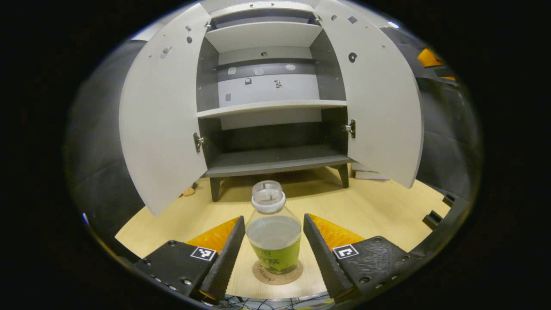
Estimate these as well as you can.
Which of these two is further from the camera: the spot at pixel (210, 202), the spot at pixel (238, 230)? The spot at pixel (210, 202), I'd say.
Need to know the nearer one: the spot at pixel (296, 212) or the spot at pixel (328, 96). That would be the spot at pixel (296, 212).
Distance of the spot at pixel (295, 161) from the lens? That's 0.404 metres.
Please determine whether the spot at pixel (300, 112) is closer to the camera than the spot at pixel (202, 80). no
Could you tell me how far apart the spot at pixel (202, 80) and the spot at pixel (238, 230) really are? That's roughly 0.495 metres.
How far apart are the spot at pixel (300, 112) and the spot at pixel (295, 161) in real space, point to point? Straight line: 0.302 metres.
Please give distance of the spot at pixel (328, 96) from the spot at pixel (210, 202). 0.647 metres
